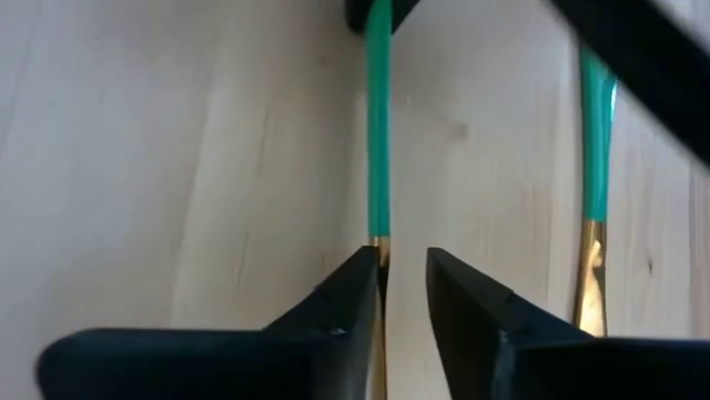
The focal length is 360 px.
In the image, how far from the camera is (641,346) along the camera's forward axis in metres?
0.034

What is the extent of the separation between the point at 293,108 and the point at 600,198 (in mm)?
140

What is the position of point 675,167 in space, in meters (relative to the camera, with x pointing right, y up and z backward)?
(0.163, 0.019, -0.183)

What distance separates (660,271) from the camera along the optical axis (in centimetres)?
17.2

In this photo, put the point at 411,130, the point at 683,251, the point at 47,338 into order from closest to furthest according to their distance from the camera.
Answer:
1. the point at 47,338
2. the point at 411,130
3. the point at 683,251

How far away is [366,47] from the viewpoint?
12.4cm

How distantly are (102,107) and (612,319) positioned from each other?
0.677 feet

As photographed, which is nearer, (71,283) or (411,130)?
(71,283)

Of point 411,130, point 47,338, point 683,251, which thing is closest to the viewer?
point 47,338

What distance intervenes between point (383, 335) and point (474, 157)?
73 mm

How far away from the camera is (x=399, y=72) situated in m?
0.128

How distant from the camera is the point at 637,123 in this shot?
0.576ft

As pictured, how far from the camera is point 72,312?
0.291 feet

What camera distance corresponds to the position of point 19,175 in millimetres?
87

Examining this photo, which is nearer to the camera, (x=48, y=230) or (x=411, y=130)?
(x=48, y=230)

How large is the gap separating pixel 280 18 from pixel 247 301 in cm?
8.9

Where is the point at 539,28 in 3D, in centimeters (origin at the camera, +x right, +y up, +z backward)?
(8.0, 7.8, -15.8)

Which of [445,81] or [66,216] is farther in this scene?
[445,81]

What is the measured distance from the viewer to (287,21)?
0.116 meters

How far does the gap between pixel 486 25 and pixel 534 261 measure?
9.9cm

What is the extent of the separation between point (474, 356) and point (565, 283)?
0.336 ft

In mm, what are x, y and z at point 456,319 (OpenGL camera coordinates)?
(21, -25, -78)

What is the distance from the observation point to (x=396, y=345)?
0.118m
